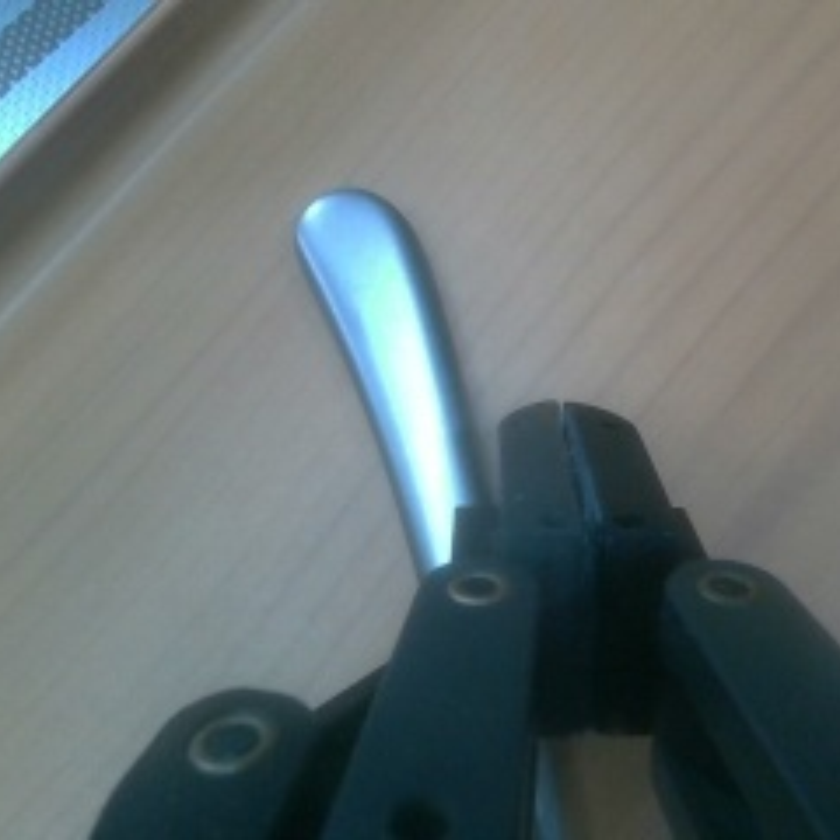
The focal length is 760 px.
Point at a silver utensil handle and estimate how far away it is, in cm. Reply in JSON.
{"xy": [383, 330], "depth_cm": 11.6}
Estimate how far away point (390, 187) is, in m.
0.12
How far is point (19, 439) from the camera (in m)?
0.12
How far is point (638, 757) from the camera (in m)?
0.09
